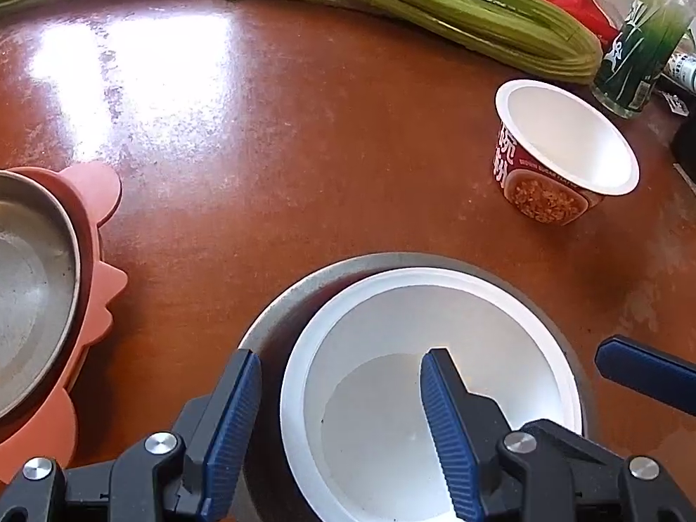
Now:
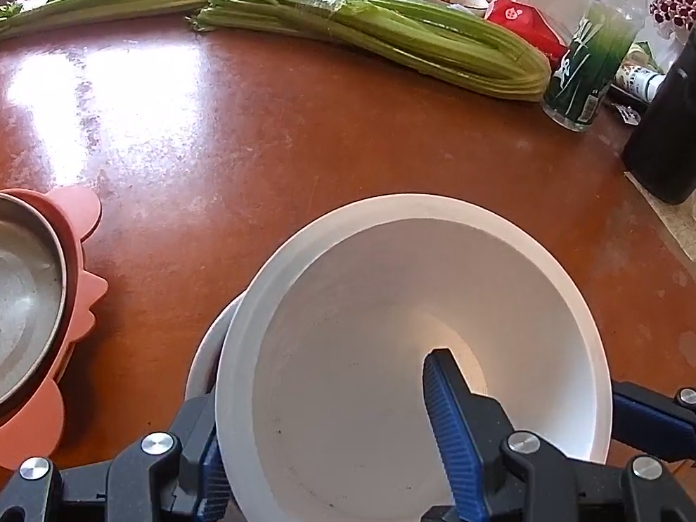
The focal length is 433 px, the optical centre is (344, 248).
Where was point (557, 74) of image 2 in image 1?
[608, 57]
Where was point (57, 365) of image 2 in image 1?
[68, 371]
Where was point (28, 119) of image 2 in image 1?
[45, 91]
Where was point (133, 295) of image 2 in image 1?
[157, 286]
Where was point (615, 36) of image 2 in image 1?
[670, 21]
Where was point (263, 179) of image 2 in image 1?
[303, 156]
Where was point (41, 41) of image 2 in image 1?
[61, 10]
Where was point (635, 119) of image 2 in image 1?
[683, 109]
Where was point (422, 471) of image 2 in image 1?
hidden
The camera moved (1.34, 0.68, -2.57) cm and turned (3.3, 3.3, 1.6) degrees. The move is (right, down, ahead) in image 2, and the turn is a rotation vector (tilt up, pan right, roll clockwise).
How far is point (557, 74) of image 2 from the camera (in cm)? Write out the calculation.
In image 1: (608, 57)
Lens distortion: too large to triangulate
Depth by eye ~ 41.3 cm
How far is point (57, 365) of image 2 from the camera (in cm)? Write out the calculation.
In image 1: (68, 371)
Lens distortion: too large to triangulate
Depth by eye ~ 15.1 cm
